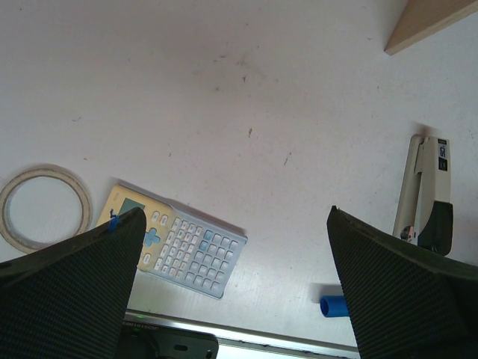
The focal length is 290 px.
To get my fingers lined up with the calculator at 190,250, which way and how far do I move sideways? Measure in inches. left: 2 inches
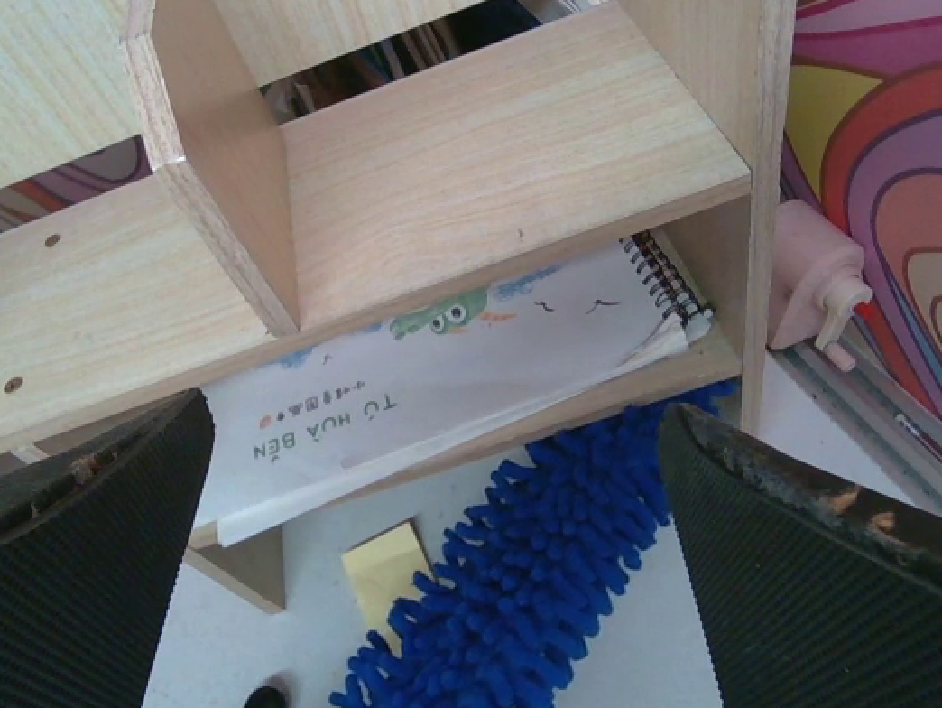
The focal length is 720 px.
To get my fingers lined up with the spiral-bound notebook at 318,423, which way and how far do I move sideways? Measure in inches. left: 3 inches
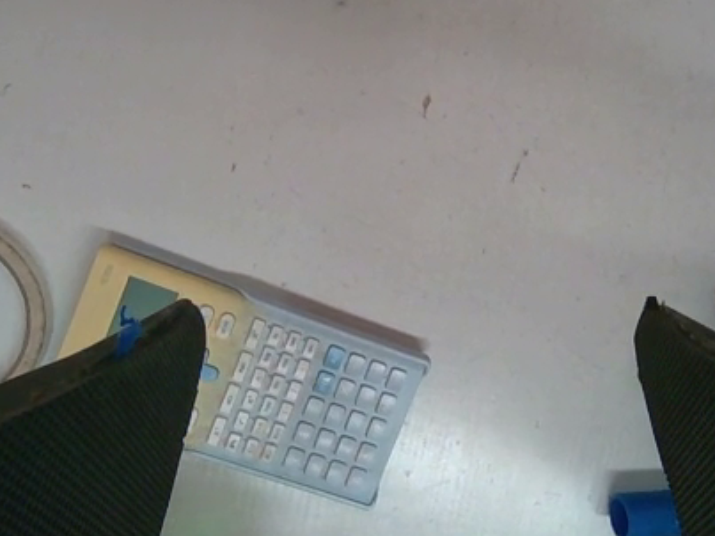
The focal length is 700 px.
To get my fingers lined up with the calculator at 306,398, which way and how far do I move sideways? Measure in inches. left: 2 inches
